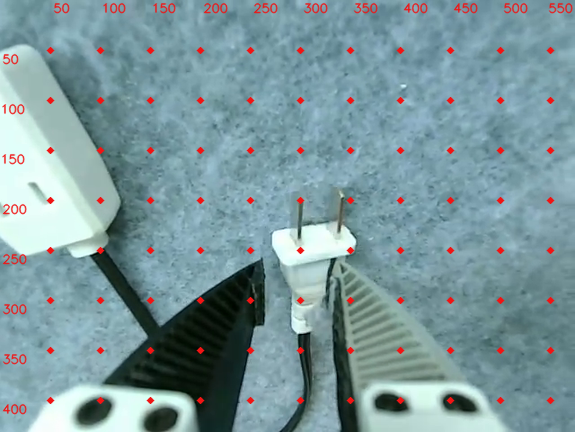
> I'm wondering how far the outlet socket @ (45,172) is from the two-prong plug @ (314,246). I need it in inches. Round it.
3
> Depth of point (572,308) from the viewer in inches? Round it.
5
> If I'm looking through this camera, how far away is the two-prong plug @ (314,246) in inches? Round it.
4
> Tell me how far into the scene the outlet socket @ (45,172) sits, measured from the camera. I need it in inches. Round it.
4
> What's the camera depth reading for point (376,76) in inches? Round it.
4
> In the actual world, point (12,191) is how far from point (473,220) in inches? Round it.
5
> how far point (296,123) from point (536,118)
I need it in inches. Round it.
2
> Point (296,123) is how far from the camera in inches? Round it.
4
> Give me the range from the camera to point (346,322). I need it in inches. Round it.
4
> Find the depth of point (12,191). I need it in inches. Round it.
4
